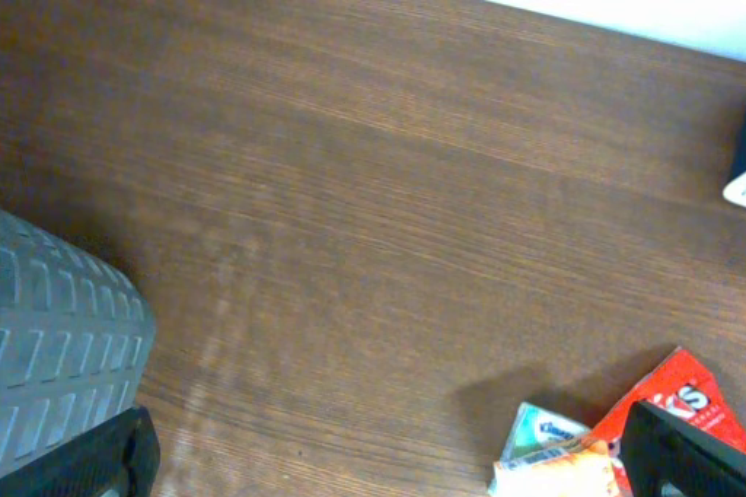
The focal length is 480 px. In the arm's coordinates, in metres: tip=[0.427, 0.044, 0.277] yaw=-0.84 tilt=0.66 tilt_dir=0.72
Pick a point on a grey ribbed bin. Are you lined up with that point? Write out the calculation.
Grey ribbed bin: at (13, 350)
Where the gripper would land if lowered vertically: (389, 378)
Gap right in the image ~ -0.169 m
Gap up in the image ~ 0.017 m
Image right, in the arm's axes = (cos(yaw), sin(yaw)) = (cos(-0.84), sin(-0.84)) = (0.667, -0.745)
Image up, in the arm's axes = (-sin(yaw), cos(yaw)) = (0.745, 0.667)
Move = gap right * image right + gap up * image up = -0.169 * (0.667, -0.745) + 0.017 * (0.745, 0.667) = (-0.100, 0.137) m
New position = tip + move = (0.427, 0.044) + (-0.100, 0.137) = (0.327, 0.181) m
Distance to move = sqrt((-0.100)**2 + 0.137**2) = 0.170 m
Lined up (within 0.02 m)? 0.170 >= 0.02, so no
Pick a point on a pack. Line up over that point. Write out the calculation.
Pack: at (558, 467)
Where the gripper would land if lowered vertically: (389, 378)
Gap right in the image ~ 0.113 m
Gap up in the image ~ -0.055 m
Image right, in the arm's axes = (cos(yaw), sin(yaw)) = (cos(-0.84), sin(-0.84)) = (0.667, -0.745)
Image up, in the arm's axes = (-sin(yaw), cos(yaw)) = (0.745, 0.667)
Move = gap right * image right + gap up * image up = 0.113 * (0.667, -0.745) + (-0.055) * (0.745, 0.667) = (0.034, -0.121) m
New position = tip + move = (0.427, 0.044) + (0.034, -0.121) = (0.461, -0.077) m
Distance to move = sqrt(0.034**2 + (-0.121)**2) = 0.126 m
Lined up to begin with (within 0.02 m)? 0.126 >= 0.02, so no
